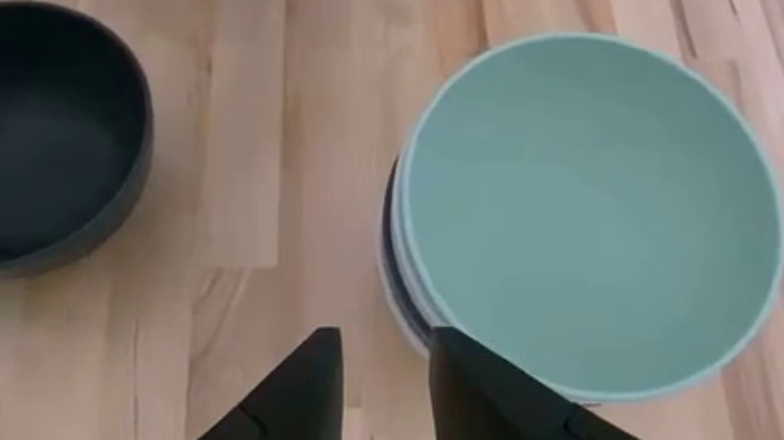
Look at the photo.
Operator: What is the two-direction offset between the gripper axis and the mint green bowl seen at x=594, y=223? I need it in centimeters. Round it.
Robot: right by 11 centimeters, down by 4 centimeters
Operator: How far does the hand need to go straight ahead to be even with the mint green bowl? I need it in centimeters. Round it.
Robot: 17 centimeters
